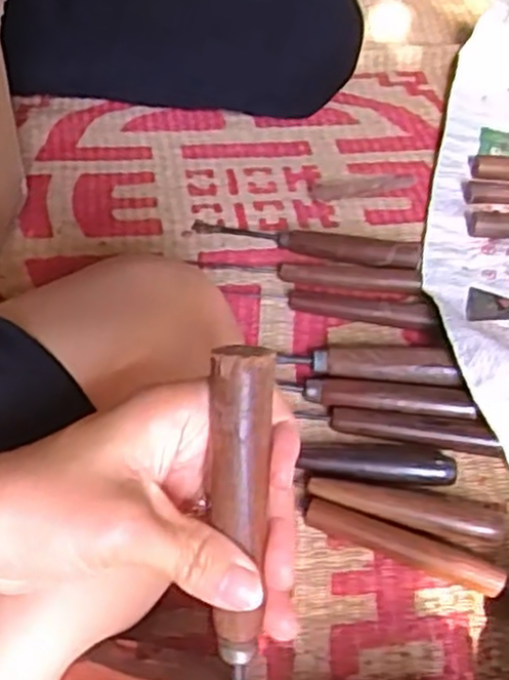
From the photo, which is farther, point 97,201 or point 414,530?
point 97,201

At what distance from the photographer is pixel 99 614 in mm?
320

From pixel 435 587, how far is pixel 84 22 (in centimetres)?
54.8

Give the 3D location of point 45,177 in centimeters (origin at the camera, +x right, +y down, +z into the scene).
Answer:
(-17.9, -13.9, 63.0)

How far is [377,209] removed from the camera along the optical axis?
0.605m

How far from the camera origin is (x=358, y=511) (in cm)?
42.6

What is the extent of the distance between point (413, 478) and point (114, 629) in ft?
0.638

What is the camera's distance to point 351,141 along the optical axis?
66.8 cm

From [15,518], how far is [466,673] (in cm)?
25.3

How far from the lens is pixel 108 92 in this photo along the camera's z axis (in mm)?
701

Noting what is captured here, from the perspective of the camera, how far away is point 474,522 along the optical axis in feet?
1.374

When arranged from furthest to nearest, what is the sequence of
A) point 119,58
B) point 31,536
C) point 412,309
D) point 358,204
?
point 119,58 → point 358,204 → point 412,309 → point 31,536

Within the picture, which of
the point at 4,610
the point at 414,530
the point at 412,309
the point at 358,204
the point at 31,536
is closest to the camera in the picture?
the point at 31,536

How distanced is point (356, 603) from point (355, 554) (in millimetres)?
27

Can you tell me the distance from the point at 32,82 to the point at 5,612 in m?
0.540

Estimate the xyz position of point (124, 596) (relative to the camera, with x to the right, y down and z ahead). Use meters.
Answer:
(-0.056, 0.109, 0.326)

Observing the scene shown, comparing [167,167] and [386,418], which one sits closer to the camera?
[386,418]

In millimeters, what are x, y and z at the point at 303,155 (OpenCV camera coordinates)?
(44, -165, 659)

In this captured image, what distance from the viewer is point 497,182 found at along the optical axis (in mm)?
610

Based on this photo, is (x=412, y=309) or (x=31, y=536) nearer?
(x=31, y=536)

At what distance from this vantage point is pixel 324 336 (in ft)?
1.741

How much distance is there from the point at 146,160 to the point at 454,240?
0.272 metres

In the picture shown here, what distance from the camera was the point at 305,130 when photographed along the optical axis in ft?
2.212
